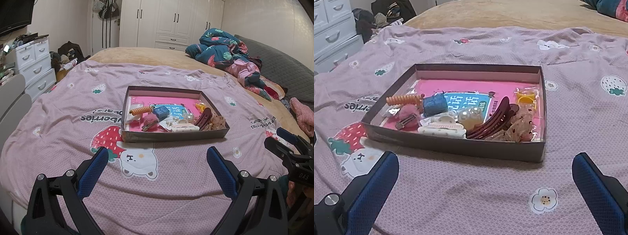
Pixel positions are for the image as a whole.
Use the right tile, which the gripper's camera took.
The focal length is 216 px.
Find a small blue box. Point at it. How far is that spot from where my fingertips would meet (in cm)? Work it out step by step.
Where the fingertips would meet: pixel (487, 153), depth ≈ 12.9 cm
Small blue box: pixel (435, 106), depth ≈ 38.1 cm
Forward = object depth - fingertip depth = 38.1 - 12.9 = 25.2 cm
Right of the fingertips ≈ -9.2 cm
Down from the fingertips ≈ -1.7 cm
Straight-line distance = sqrt(forward^2 + right^2 + down^2) = sqrt(25.2^2 + (-9.2)^2 + (-1.7)^2) = 26.9 cm
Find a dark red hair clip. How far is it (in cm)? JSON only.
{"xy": [494, 119], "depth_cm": 32.8}
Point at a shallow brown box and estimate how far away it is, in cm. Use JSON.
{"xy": [453, 145], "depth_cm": 29.7}
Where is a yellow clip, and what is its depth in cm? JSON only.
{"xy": [526, 96], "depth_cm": 38.9}
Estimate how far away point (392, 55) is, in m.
0.649
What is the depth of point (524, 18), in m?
0.983
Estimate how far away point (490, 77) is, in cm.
48.2
